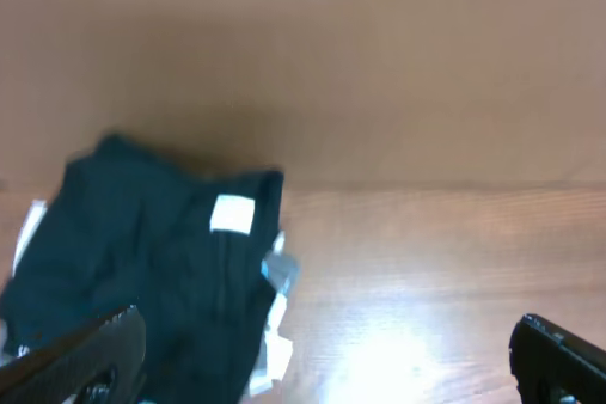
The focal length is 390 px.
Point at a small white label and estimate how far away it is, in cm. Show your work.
Pixel: (234, 207)
Edges: (212, 212), (253, 216)
Span in the image = sqrt((253 - 212)^2 + (216 - 212)^2) = 41 px
Real span: about 3.6 cm
Depth = focal length * real span / span in the image = 390 * 3.6 / 41 = 34.2 cm
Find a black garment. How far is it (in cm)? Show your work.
Pixel: (126, 249)
Edges: (34, 233), (271, 302)
Span in the image = sqrt((271 - 34)^2 + (302 - 233)^2) = 247 px
Real span: about 21.7 cm
Depth = focal length * real span / span in the image = 390 * 21.7 / 247 = 34.3 cm
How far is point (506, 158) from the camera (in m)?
0.524
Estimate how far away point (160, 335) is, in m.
0.327
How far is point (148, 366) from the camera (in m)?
0.326
